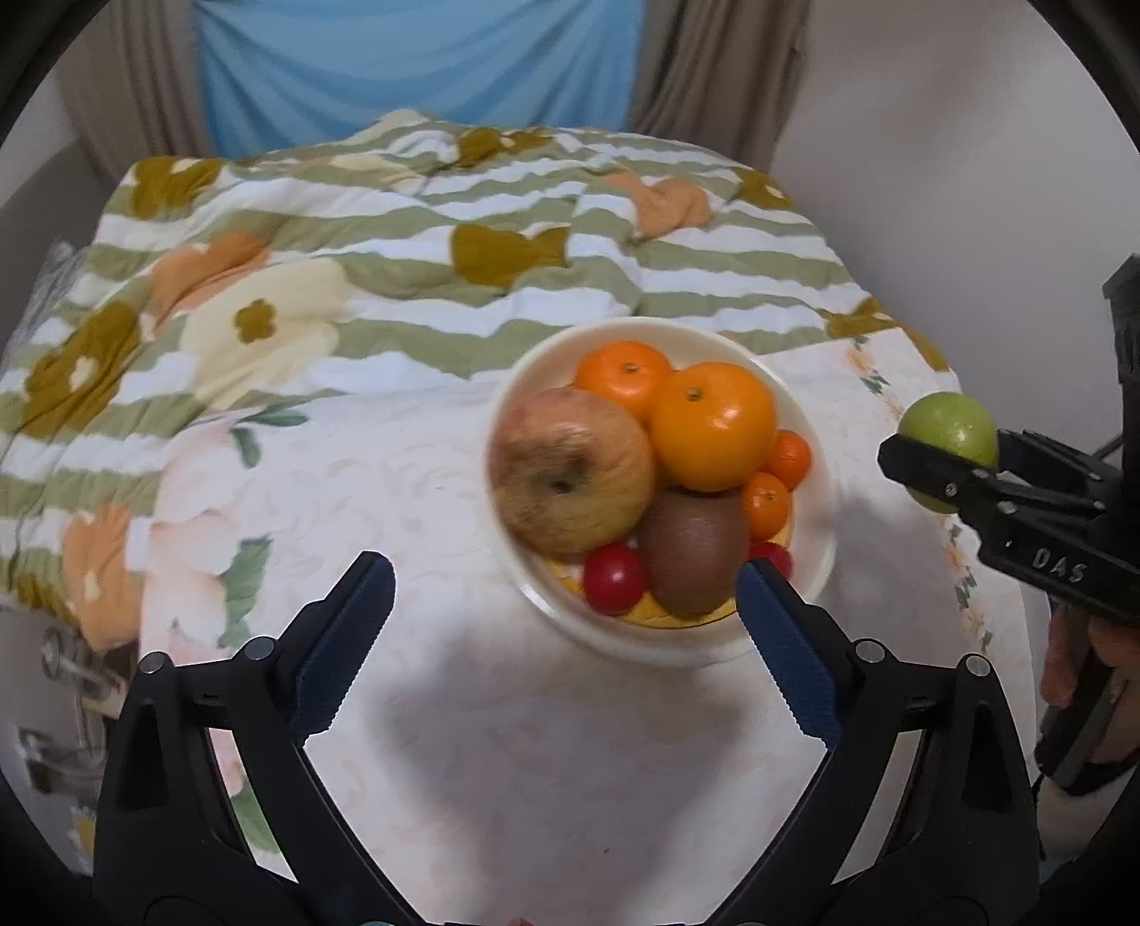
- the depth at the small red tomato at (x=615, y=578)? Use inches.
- 7 inches
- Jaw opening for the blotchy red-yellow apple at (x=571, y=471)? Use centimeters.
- 7 centimeters
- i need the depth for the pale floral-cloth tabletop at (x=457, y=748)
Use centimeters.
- 16 centimeters
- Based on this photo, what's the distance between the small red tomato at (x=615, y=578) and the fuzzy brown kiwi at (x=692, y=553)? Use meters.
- 0.03 meters
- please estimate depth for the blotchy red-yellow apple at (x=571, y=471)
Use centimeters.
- 17 centimeters
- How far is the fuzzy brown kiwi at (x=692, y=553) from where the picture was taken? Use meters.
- 0.18 meters
